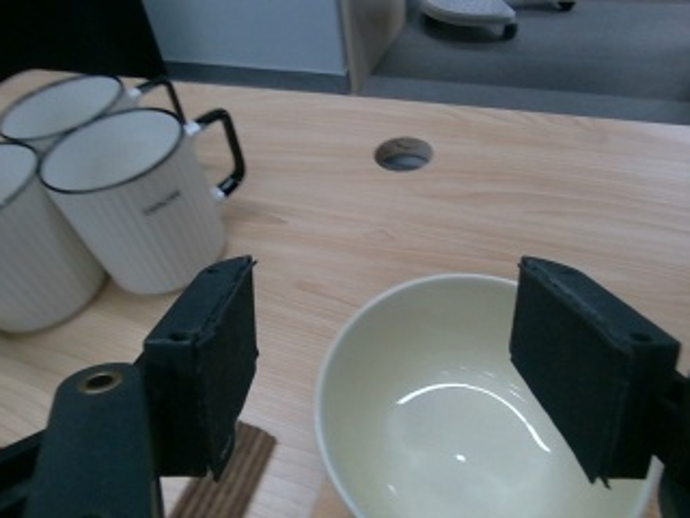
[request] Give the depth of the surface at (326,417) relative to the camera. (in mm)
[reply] 180
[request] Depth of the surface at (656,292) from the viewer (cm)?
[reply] 27.6
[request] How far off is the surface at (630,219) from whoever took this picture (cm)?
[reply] 31.8
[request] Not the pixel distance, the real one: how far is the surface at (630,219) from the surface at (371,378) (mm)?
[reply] 224
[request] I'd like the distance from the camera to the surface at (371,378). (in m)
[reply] 0.217
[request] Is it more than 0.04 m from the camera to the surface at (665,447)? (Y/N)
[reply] Y
